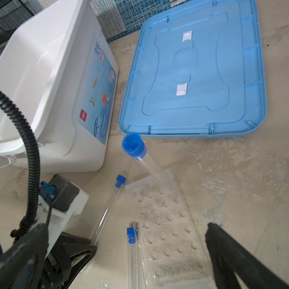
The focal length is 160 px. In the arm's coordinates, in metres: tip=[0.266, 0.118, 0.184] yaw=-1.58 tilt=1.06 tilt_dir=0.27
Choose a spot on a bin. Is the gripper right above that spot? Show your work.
Bin: at (74, 75)
Spot straight below the gripper: (180, 239)
Offset right in the image ≈ -0.101 m
Offset up in the image ≈ 0.211 m
Image right, in the arm's axes = (cos(yaw), sin(yaw)) = (cos(-1.58), sin(-1.58)) = (-0.009, -1.000)
Image up, in the arm's axes = (-sin(yaw), cos(yaw)) = (1.000, -0.009)
Move = offset right × image right + offset up × image up = -0.101 × (-0.009, -1.000) + 0.211 × (1.000, -0.009) = (0.212, 0.099) m
Target = tip + move = (0.266, 0.118) + (0.212, 0.099) = (0.478, 0.217) m
Length of the move = √(0.212² + 0.099²) = 0.234 m
Lined up (within 0.02 m)? 0.234 ≥ 0.02, so no
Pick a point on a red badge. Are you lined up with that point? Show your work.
Red badge: at (83, 116)
Spot straight below the gripper: (180, 239)
Offset right in the image ≈ -0.112 m
Offset up in the image ≈ 0.170 m
Image right, in the arm's axes = (cos(yaw), sin(yaw)) = (cos(-1.58), sin(-1.58)) = (-0.009, -1.000)
Image up, in the arm's axes = (-sin(yaw), cos(yaw)) = (1.000, -0.009)
Move = offset right × image right + offset up × image up = -0.112 × (-0.009, -1.000) + 0.170 × (1.000, -0.009) = (0.171, 0.110) m
Target = tip + move = (0.266, 0.118) + (0.171, 0.110) = (0.437, 0.228) m
Length of the move = √(0.171² + 0.110²) = 0.203 m
Lined up (within 0.02 m)? 0.203 ≥ 0.02, so no
